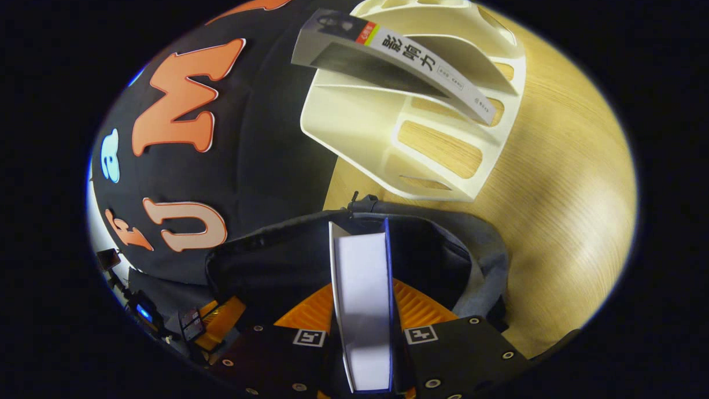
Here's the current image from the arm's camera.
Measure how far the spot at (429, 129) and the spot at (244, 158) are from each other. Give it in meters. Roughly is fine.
0.46m
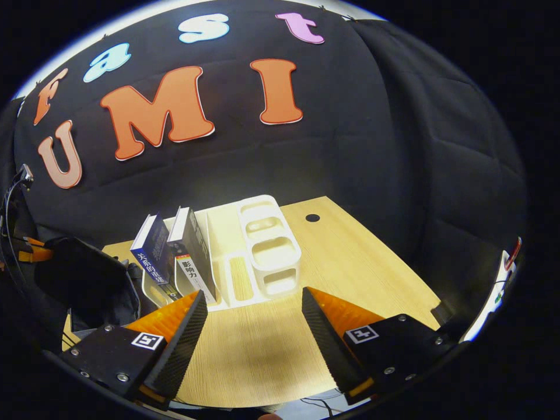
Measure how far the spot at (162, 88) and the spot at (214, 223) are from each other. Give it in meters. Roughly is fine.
0.50m
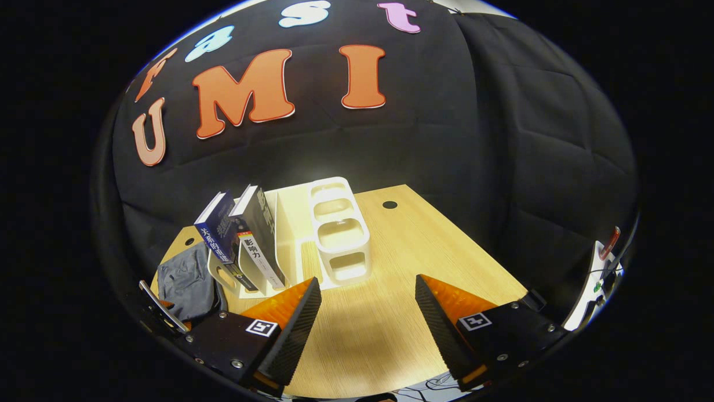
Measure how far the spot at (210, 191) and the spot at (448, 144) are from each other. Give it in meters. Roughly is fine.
1.01m
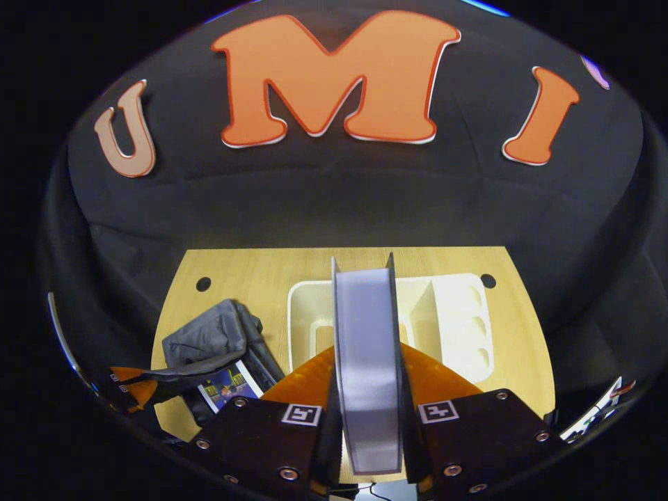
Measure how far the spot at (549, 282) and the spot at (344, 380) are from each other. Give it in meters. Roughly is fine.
1.06m
